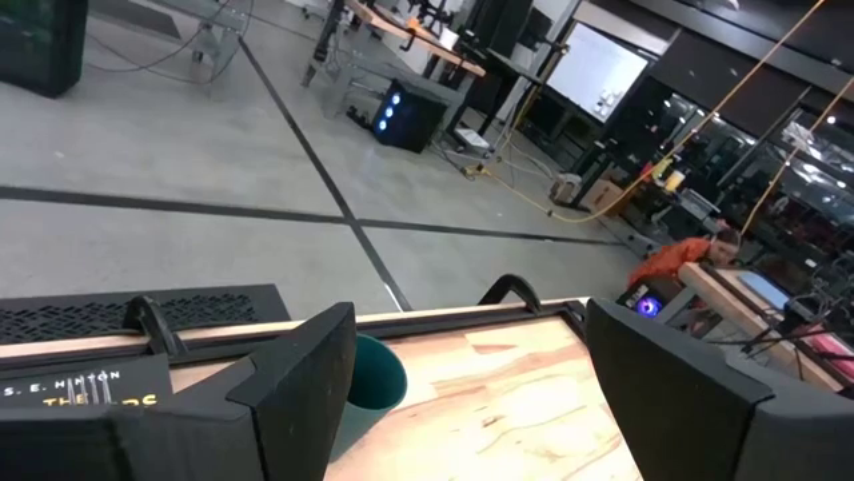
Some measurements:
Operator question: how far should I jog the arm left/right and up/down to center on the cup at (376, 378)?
left: 0.062 meters, then down: 0.201 meters

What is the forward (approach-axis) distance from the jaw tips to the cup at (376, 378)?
0.240 meters

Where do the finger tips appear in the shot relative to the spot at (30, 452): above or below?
above

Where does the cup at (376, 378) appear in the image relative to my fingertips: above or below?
below

